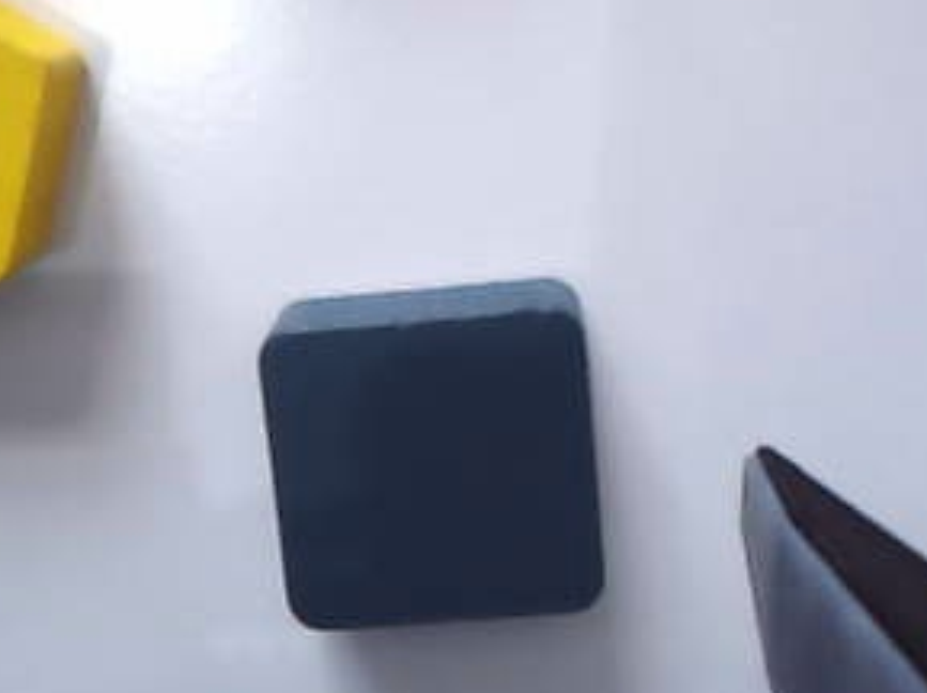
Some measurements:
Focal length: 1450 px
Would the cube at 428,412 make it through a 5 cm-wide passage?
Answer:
Yes
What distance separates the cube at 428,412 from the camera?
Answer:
13.4 cm
